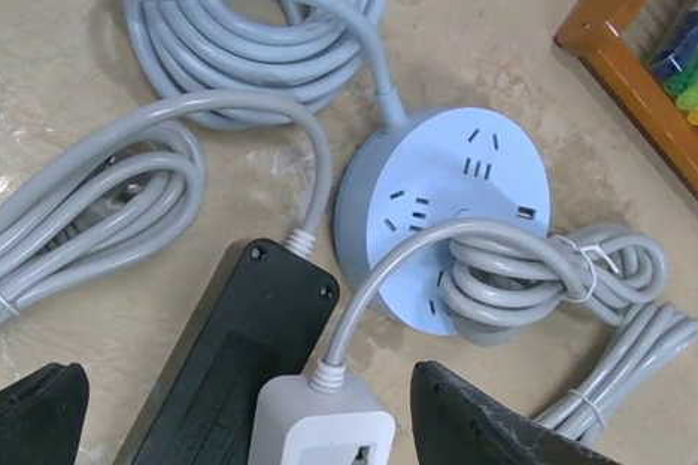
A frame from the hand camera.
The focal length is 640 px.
**Working rightmost-first in the camera view, which should be grasped before the other, the white power strip @ [319, 432] or the round pale socket hub @ [443, 169]?
A) the white power strip
B) the round pale socket hub**
B) the round pale socket hub

**Would the left-right distance between the round pale socket hub @ [443, 169] and the white power strip @ [319, 432] start shrinking if the round pale socket hub @ [443, 169] rolled toward the right of the picture?
A) yes
B) no**
B) no

